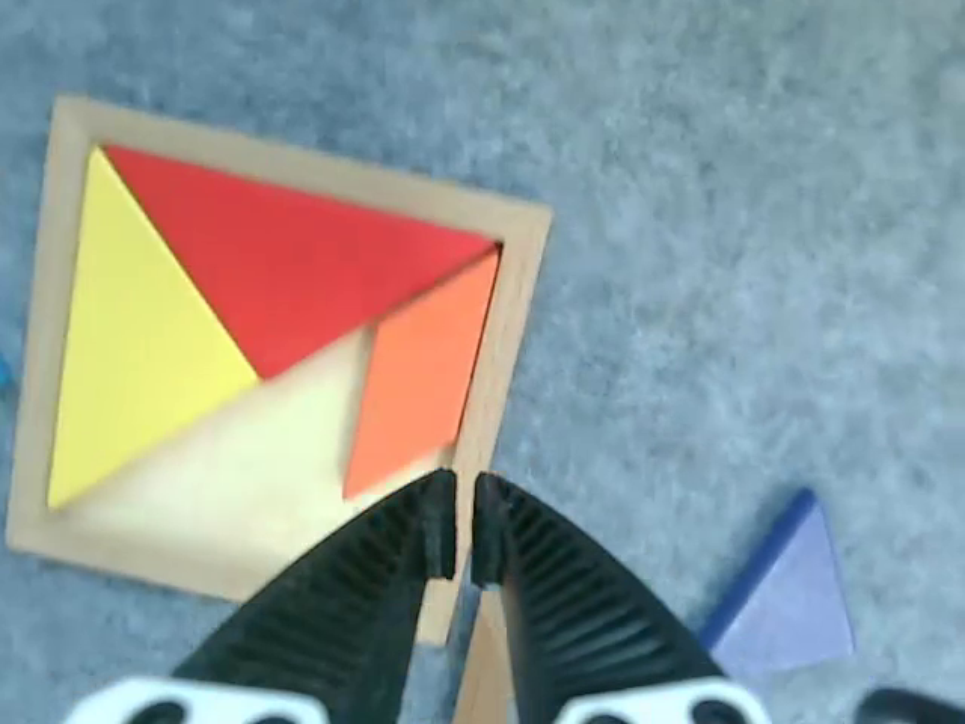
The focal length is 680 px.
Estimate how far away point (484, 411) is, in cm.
17.2
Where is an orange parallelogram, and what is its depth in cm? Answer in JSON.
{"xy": [419, 376], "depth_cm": 17.0}
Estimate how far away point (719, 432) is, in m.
0.180
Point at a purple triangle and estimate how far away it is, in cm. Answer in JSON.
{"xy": [784, 605], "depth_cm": 18.4}
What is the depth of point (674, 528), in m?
0.186
